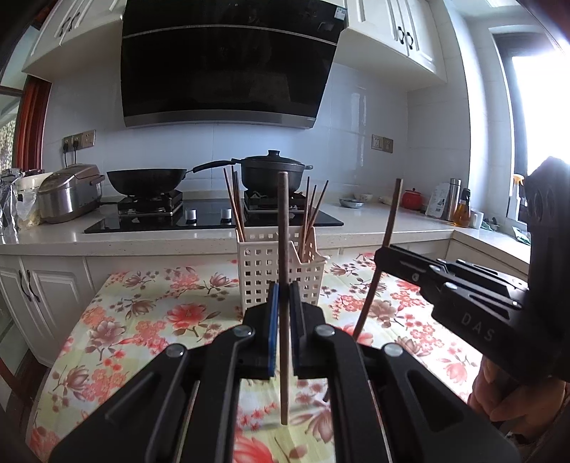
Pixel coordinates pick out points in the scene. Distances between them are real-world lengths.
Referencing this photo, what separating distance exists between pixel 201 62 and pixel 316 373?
985 millimetres

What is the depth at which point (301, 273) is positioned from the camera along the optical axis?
0.36m

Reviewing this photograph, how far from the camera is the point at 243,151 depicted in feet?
3.30

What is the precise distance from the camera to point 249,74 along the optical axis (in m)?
0.72

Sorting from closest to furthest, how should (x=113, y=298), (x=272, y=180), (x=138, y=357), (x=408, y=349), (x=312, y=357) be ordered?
(x=312, y=357), (x=138, y=357), (x=408, y=349), (x=113, y=298), (x=272, y=180)

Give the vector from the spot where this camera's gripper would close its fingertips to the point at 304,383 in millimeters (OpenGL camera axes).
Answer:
(28, -162, -113)

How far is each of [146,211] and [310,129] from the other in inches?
34.38

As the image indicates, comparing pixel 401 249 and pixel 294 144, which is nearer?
pixel 401 249

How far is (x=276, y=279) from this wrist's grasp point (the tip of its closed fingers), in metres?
0.23

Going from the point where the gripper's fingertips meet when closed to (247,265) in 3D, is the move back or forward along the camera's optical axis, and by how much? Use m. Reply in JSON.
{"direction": "forward", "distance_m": 0.205}

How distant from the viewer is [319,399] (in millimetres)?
217

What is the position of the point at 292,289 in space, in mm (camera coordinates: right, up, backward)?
(4, -29, -113)

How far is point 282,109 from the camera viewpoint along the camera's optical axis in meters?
0.88

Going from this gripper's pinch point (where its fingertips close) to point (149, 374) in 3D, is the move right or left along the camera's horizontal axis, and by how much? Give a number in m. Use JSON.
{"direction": "left", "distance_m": 0.045}

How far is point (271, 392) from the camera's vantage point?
0.745ft

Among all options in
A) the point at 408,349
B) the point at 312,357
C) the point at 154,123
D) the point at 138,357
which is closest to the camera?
the point at 312,357

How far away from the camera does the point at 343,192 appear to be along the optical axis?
1.21m

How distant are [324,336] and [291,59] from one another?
0.98 meters

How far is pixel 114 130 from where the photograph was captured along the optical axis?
2.536 ft

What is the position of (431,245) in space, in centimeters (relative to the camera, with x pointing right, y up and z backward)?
(60.2, -4.4, -75.0)

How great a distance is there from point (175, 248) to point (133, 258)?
4.88 inches

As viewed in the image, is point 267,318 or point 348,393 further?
point 267,318

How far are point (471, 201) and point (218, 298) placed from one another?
116.2cm

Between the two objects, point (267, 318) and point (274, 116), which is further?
point (274, 116)

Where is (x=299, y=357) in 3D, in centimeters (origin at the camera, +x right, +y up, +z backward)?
(0.6, -4.4, -7.0)

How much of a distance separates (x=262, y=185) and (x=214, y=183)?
0.41 m

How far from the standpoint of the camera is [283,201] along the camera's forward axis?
0.379 ft
